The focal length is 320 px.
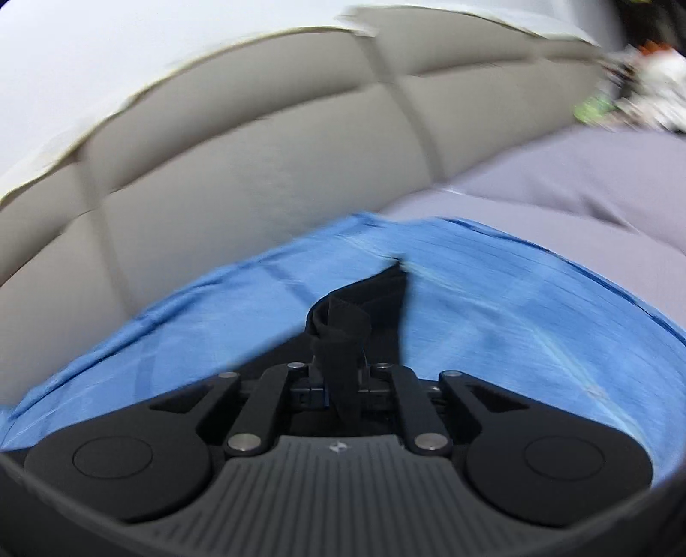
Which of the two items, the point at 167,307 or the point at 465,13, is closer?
the point at 167,307

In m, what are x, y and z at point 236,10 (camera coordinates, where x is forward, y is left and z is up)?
(0.529, 0.245, 0.609)

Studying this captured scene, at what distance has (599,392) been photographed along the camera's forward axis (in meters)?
0.136

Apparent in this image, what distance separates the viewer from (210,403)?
2.69 inches

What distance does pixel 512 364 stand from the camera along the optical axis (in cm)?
18.2

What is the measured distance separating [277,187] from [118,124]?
1.228 ft

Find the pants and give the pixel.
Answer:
(352,313)

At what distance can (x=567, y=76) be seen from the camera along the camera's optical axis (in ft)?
2.247

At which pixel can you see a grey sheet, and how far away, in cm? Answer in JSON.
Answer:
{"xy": [579, 184], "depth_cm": 37.2}

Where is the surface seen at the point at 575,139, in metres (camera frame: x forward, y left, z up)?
(0.521, -0.512, 0.291)

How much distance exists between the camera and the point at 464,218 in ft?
1.251

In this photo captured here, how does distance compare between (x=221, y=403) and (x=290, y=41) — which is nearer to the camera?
(x=221, y=403)

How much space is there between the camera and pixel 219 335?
0.338 metres

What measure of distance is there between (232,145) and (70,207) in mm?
368

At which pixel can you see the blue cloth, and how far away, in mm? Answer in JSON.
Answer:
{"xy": [493, 299], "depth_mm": 240}

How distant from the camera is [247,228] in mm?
537

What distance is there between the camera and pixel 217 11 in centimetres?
51.6

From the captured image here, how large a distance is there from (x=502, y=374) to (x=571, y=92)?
39.51 inches

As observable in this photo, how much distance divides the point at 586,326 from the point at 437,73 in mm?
650

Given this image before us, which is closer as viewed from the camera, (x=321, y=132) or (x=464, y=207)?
(x=464, y=207)
